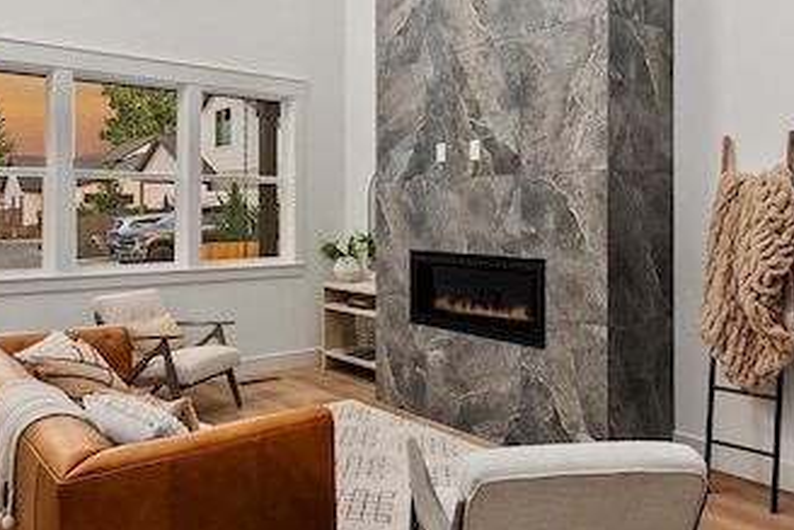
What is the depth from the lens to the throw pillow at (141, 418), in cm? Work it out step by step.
Edge pixels: (81, 404), (188, 432)
Physical size parallel to the image plane ≈ 35.6 cm
Size in pixels = √((188 - 81)² + (432 - 404)²) = 111 px
Focal length ≈ 710 px
Distance from the camera = focal length × physical size / size in pixels = 710 × 35.6 / 111 = 227.7 cm
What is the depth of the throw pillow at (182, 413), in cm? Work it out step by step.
Edge pixels: (163, 398), (197, 430)
Physical size parallel to the image plane ≈ 20.1 cm
Size in pixels = √((197 - 163)² + (430 - 398)²) = 47 px
Distance from the camera = focal length × physical size / size in pixels = 710 × 20.1 / 47 = 303.6 cm
